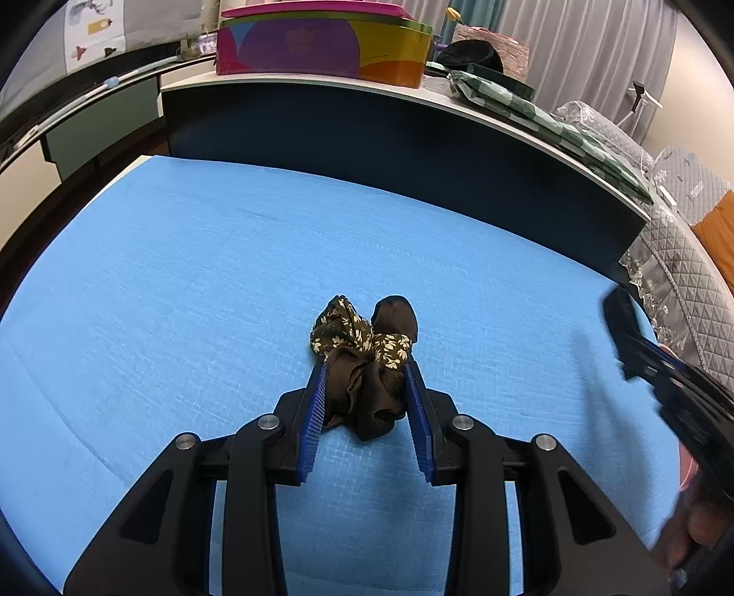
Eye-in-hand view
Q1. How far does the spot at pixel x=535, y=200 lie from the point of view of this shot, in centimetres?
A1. About 22.3 centimetres from the camera.

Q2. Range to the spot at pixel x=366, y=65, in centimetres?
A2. Looks like 19.7 centimetres.

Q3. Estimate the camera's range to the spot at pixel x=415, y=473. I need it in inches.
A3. Approximately 4.6 inches.

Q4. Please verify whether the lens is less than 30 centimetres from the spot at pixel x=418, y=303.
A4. Yes.

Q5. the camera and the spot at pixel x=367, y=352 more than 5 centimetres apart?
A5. Yes.

